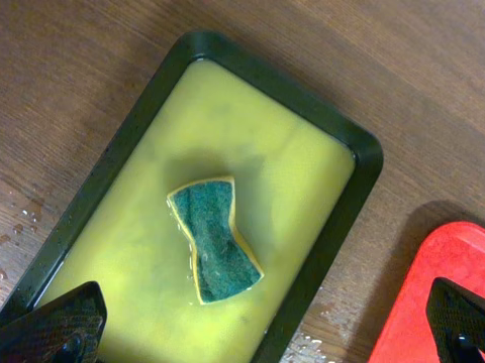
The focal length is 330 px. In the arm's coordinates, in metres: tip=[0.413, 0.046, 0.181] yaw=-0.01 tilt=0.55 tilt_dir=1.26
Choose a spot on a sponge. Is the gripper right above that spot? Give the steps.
Sponge: pixel (225, 268)
Spot straight below the gripper: (229, 240)
Gap right in the image ≈ -0.003 m
Gap up in the image ≈ -0.022 m
Image right, in the arm's axes = (cos(yaw), sin(yaw)) = (cos(-0.01), sin(-0.01)) = (1.000, -0.010)
Image up, in the arm's axes = (-sin(yaw), cos(yaw)) = (0.010, 1.000)
Move = gap right × image right + gap up × image up = -0.003 × (1.000, -0.010) + (-0.022) × (0.010, 1.000) = (-0.003, -0.022) m
Target = tip + move = (0.413, 0.046) + (-0.003, -0.022) = (0.410, 0.024) m
Distance to move = √((-0.003)² + (-0.022)²) = 0.022 m
Lined up (within 0.02 m)? 0.022 ≥ 0.02, so no
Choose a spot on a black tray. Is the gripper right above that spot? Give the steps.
Black tray: pixel (201, 44)
Spot straight below the gripper: (229, 240)
Gap right in the image ≈ -0.026 m
Gap up in the image ≈ 0.155 m
Image right, in the arm's axes = (cos(yaw), sin(yaw)) = (cos(-0.01), sin(-0.01)) = (1.000, -0.010)
Image up, in the arm's axes = (-sin(yaw), cos(yaw)) = (0.010, 1.000)
Move = gap right × image right + gap up × image up = -0.026 × (1.000, -0.010) + 0.155 × (0.010, 1.000) = (-0.024, 0.155) m
Target = tip + move = (0.413, 0.046) + (-0.024, 0.155) = (0.389, 0.201) m
Distance to move = √((-0.024)² + 0.155²) = 0.157 m
Lined up (within 0.02 m)? 0.157 ≥ 0.02, so no
